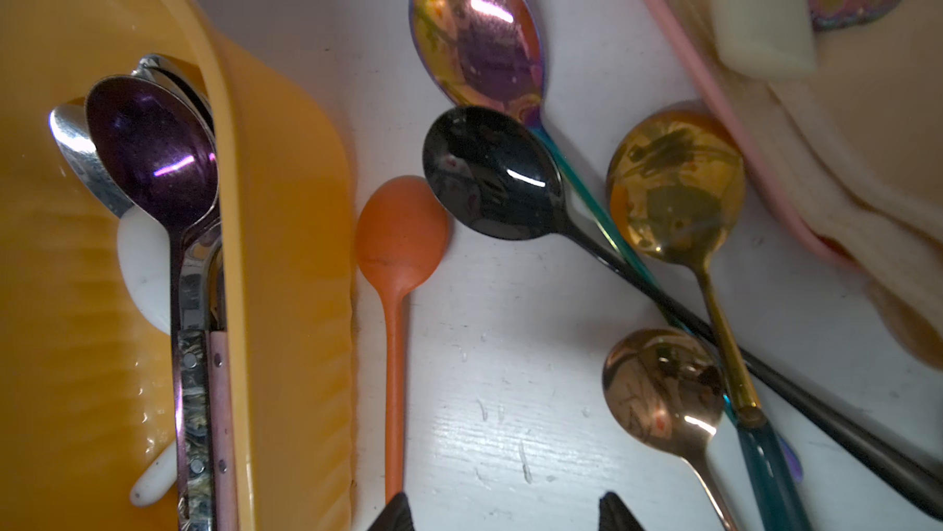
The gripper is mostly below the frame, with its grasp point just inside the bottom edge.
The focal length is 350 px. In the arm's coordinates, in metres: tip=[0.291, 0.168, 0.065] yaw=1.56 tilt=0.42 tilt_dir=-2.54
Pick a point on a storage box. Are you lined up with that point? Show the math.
Storage box: at (292, 244)
Spot straight below the gripper: (532, 423)
Offset right in the image ≈ -0.071 m
Offset up in the image ≈ 0.067 m
Image right, in the arm's axes = (cos(yaw), sin(yaw)) = (cos(1.56), sin(1.56)) = (0.011, 1.000)
Image up, in the arm's axes = (-sin(yaw), cos(yaw)) = (-1.000, 0.011)
Move = offset right * image right + offset up * image up = -0.071 * (0.011, 1.000) + 0.067 * (-1.000, 0.011) = (-0.068, -0.070) m
Goal = tip + move = (0.291, 0.168) + (-0.068, -0.070) = (0.223, 0.098) m
Distance to move = sqrt((-0.068)^2 + (-0.070)^2) = 0.098 m
Lined up (within 0.02 m)? 0.098 >= 0.02, so no
